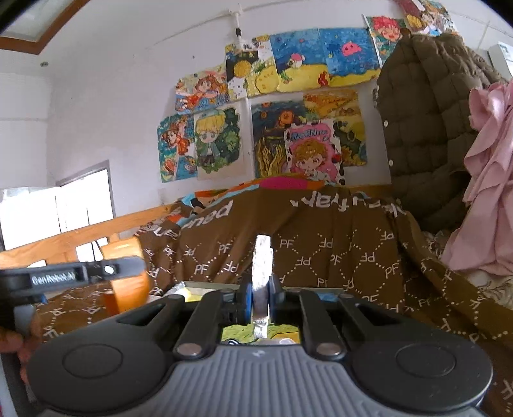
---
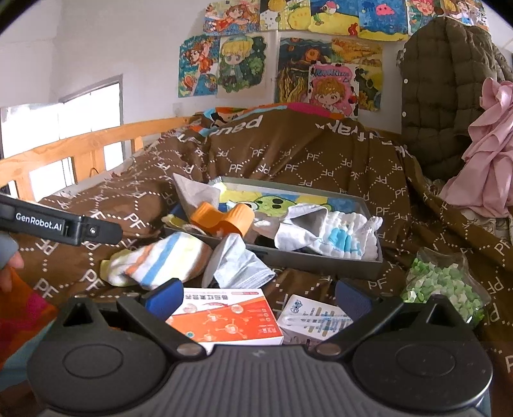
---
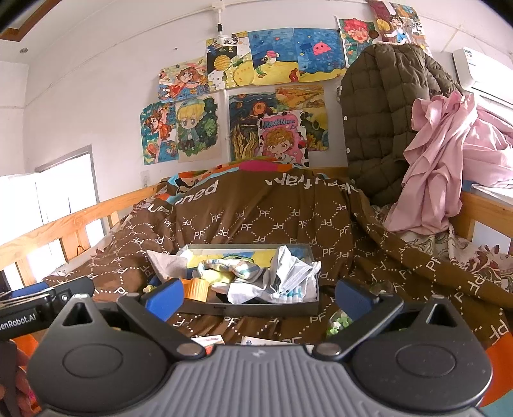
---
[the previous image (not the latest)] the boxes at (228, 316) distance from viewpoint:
8.9 in
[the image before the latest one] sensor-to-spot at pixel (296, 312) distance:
10.2 in
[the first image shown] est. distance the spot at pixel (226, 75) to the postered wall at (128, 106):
29.0 in
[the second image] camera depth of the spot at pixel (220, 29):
38.0 in
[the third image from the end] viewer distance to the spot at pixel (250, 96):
42.1 in
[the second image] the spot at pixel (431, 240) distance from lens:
14.4 in
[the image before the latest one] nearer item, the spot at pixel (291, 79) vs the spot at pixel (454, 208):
the spot at pixel (454, 208)
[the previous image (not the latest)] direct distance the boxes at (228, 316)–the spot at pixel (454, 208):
20.3 in
